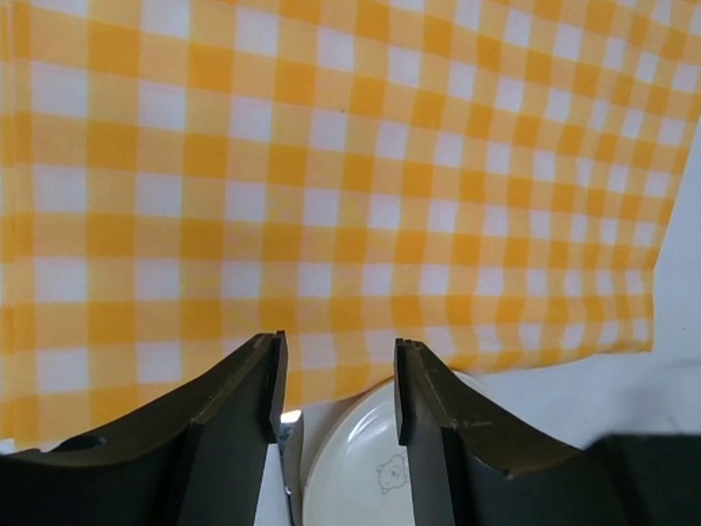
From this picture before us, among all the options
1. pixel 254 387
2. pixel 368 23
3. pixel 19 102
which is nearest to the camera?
pixel 254 387

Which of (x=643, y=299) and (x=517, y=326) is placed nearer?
(x=517, y=326)

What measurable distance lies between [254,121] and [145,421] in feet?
0.898

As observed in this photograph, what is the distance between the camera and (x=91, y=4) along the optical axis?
0.921ft

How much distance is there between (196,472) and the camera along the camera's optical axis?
81 millimetres

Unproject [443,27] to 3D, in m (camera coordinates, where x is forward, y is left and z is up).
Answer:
(0.383, -0.066, 0.167)

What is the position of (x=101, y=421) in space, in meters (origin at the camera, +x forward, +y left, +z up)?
(0.304, 0.144, -0.092)

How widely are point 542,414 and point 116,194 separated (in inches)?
17.18

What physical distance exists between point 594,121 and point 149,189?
37.8cm

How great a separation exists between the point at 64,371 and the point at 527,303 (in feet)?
1.176

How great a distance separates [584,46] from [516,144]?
0.336ft

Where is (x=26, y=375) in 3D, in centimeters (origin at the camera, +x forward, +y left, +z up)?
(28.8, 17.8, -6.2)

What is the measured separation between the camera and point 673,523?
0.029 meters

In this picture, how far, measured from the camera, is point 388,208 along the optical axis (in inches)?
15.32

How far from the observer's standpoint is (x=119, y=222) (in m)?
0.307

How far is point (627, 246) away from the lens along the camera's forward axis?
1.722 feet

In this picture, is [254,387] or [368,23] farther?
[368,23]

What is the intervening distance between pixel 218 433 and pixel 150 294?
0.247 metres

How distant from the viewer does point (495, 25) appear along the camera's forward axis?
404 mm

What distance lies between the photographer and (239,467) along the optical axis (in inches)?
4.24

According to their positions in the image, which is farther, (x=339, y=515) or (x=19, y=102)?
(x=339, y=515)

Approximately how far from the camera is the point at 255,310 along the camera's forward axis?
353mm

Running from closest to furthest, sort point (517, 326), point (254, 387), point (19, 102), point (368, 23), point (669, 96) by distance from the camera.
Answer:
point (254, 387)
point (19, 102)
point (368, 23)
point (517, 326)
point (669, 96)
